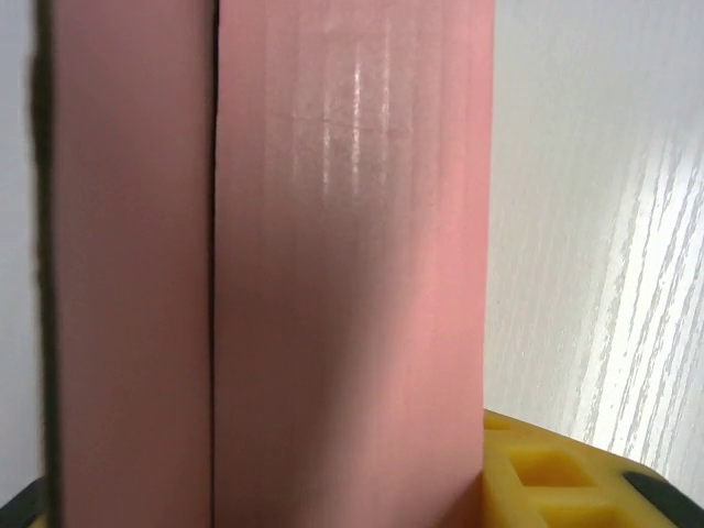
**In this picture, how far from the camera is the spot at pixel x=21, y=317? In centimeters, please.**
Around 22.1 centimeters.

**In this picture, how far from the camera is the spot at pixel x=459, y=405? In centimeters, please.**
Around 6.2 centimeters.

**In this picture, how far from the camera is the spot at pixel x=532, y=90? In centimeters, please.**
Around 18.6 centimeters.

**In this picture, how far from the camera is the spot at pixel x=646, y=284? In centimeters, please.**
Around 17.1 centimeters.

